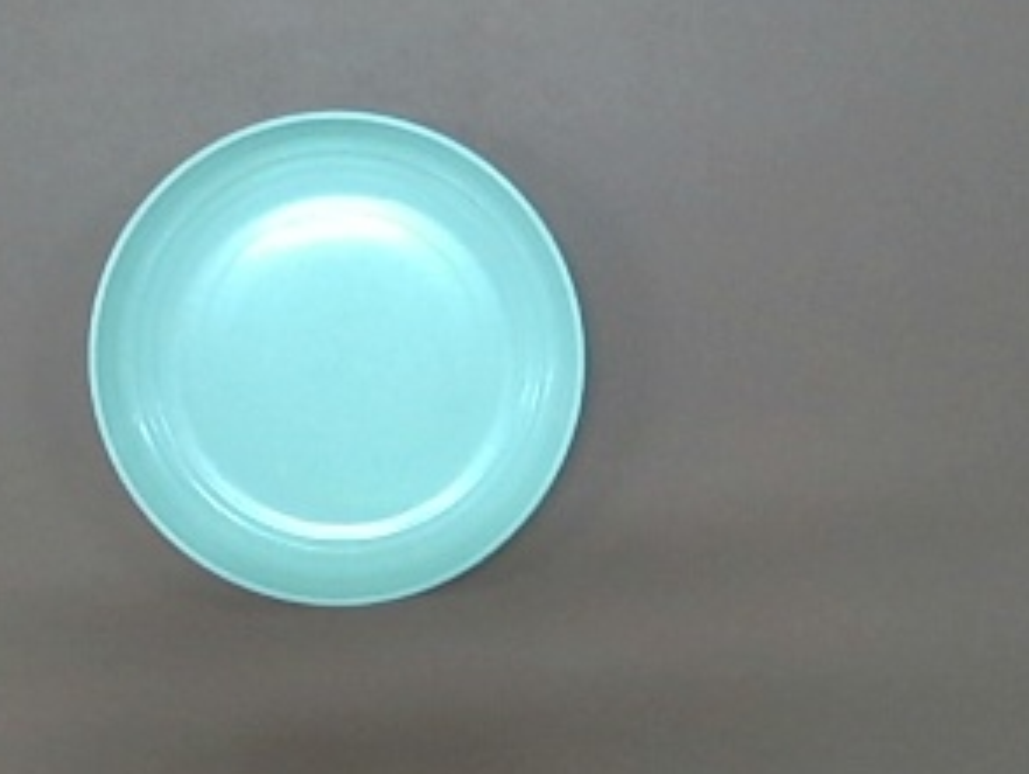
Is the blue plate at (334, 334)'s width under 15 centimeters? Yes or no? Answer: No
